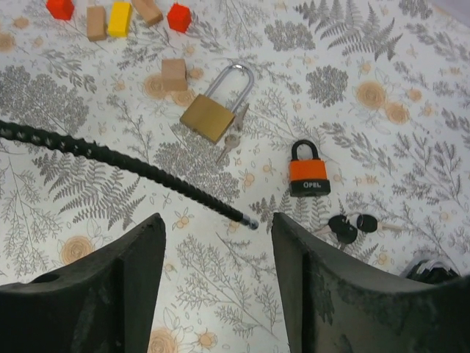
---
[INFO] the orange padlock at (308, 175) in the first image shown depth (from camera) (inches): 14.9
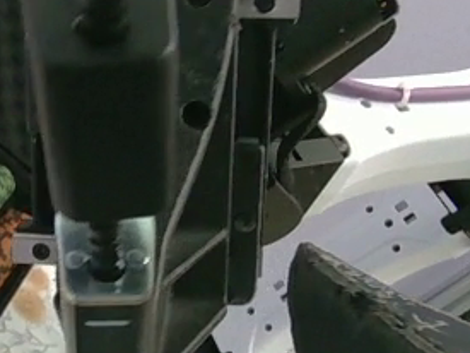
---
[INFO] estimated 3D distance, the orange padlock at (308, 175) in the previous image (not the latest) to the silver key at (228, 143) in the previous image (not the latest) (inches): 4.3
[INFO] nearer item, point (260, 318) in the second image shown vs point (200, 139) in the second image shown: point (200, 139) in the second image shown
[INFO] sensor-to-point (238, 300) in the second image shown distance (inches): 9.0
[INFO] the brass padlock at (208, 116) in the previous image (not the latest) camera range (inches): 15.9
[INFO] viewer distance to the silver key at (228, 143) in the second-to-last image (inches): 16.2
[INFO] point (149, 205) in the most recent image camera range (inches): 4.2
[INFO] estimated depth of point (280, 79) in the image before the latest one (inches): 17.2
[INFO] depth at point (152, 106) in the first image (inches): 16.6
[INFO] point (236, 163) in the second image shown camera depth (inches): 8.7
